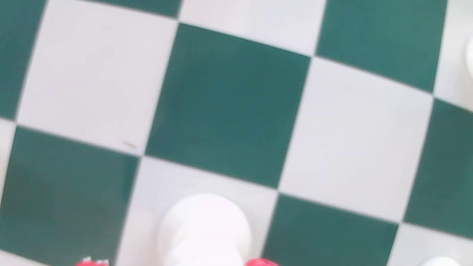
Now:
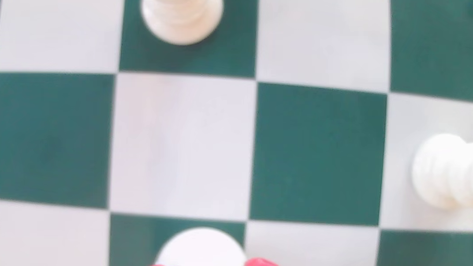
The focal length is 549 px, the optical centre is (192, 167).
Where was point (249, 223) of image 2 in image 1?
[314, 58]
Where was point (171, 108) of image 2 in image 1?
out of view
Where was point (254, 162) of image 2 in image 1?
[327, 3]
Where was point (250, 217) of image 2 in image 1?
[316, 53]
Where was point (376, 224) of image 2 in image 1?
[430, 90]
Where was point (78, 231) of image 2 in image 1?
[141, 35]
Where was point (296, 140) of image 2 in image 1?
out of view
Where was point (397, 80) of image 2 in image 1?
out of view
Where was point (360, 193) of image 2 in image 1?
[419, 57]
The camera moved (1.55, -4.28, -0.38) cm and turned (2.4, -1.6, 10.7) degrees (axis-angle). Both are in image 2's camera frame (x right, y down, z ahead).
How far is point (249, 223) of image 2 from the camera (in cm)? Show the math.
Same point in image 1: (314, 58)
Lens distortion: too large to triangulate
Depth by eye ≈ 14.0 cm
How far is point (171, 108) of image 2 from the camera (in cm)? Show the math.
Same point in image 1: out of view, so can't triangulate
Depth by eye ≈ 14.0 cm
